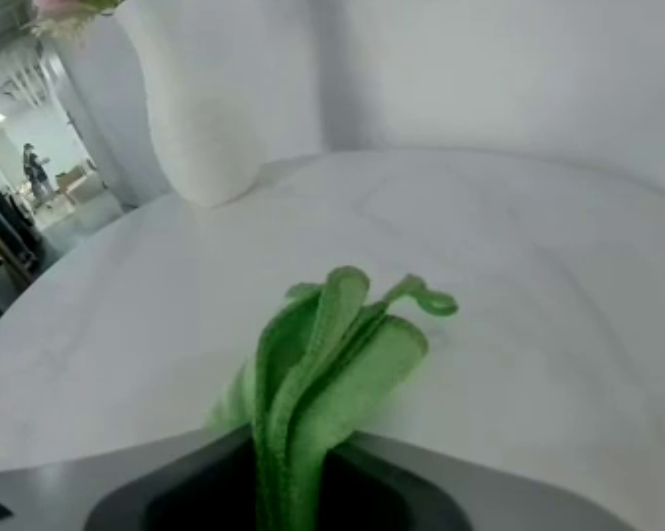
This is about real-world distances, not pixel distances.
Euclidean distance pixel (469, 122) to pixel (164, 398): 35 centimeters
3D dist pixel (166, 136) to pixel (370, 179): 19 centimeters
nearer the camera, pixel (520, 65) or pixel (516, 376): Pixel (516, 376)
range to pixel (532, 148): 25 centimeters
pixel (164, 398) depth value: 14 centimeters
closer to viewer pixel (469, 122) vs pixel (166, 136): Pixel (166, 136)
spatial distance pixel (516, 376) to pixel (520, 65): 25 centimeters
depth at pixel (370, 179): 27 centimeters
